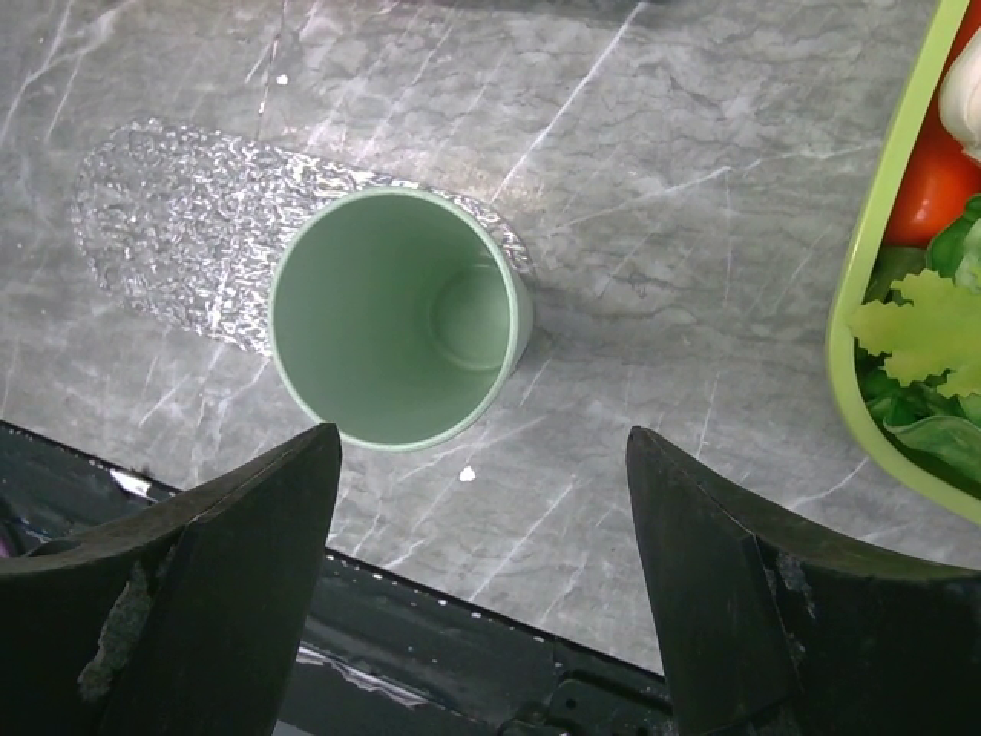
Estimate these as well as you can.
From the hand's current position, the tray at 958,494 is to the right.
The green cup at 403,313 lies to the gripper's left.
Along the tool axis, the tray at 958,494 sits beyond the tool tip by 2.2 cm.
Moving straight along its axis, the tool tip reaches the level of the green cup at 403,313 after 12.6 cm.
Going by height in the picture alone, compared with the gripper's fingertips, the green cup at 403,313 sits higher.
